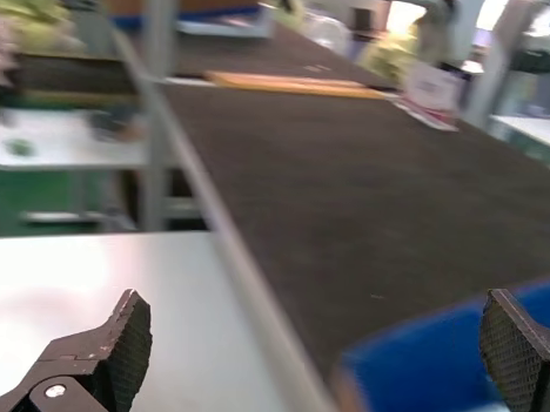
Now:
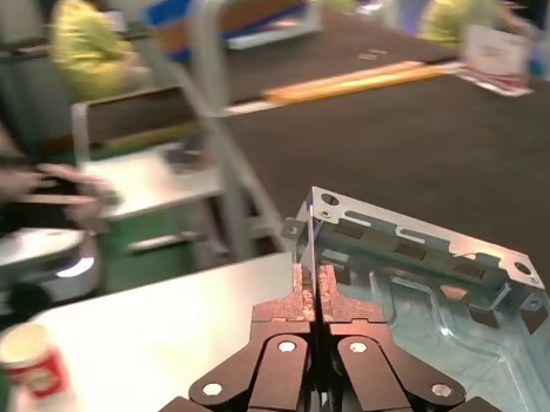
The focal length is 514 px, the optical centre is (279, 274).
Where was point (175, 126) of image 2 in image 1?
[105, 94]
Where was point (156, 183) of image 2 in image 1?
[74, 144]
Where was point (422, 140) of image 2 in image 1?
[357, 145]
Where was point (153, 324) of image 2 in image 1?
[46, 275]
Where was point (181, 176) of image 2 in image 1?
[102, 143]
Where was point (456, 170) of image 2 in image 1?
[386, 176]
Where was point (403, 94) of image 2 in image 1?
[343, 106]
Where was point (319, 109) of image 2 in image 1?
[261, 99]
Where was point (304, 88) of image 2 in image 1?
[249, 79]
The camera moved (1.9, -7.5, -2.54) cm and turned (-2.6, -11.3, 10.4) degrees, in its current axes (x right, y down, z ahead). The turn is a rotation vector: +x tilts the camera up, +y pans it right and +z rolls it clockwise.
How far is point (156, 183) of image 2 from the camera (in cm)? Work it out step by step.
Same point in image 1: (74, 144)
Lens distortion: small
Without the rotation = (74, 144) rotated by (2.6, 11.3, -10.4) degrees = (162, 156)
Disparity in y = 156 - 183 = -27 px
Pixels from centre = 156 - 274 = -118 px
Depth = (focal length * move down - pixels from centre * move ahead) / disparity = (514 * (-7.5) - (-118) * (-2.54)) / (-27) = (-3855 - 299.72) / (-27) = -4154.72 / (-27) = 153.9 cm
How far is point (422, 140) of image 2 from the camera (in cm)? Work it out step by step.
Same point in image 1: (357, 145)
Lens distortion: small
Without the rotation = (357, 145) rotated by (2.6, 11.3, -10.4) degrees = (438, 91)
Disparity in y = 91 - 140 = -49 px
Pixels from centre = 91 - 274 = -183 px
Depth = (focal length * move down - pixels from centre * move ahead) / disparity = (514 * (-7.5) - (-183) * (-2.54)) / (-49) = (-3855 - 464.82) / (-49) = -4319.82 / (-49) = 88.2 cm
